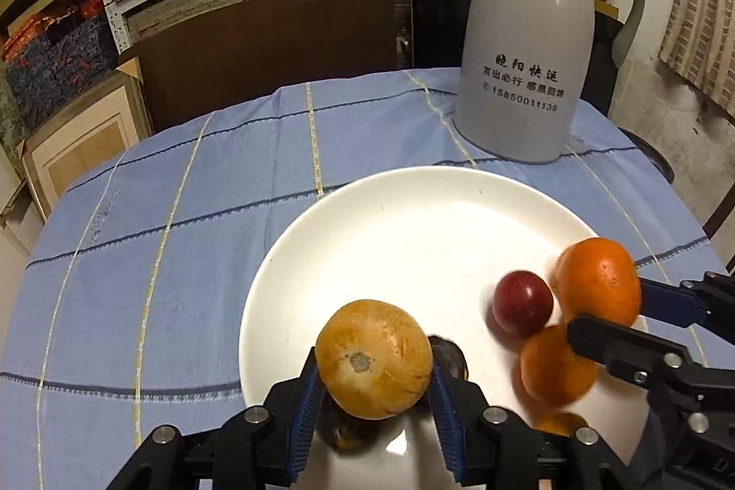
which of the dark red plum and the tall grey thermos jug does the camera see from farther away In this photo, of the dark red plum and the tall grey thermos jug, the more distant one is the tall grey thermos jug.
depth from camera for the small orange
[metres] The z-distance from the camera to the small orange is 0.134 m.
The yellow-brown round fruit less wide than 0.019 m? No.
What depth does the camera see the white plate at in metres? In camera coordinates, the white plate has a depth of 0.233 m.
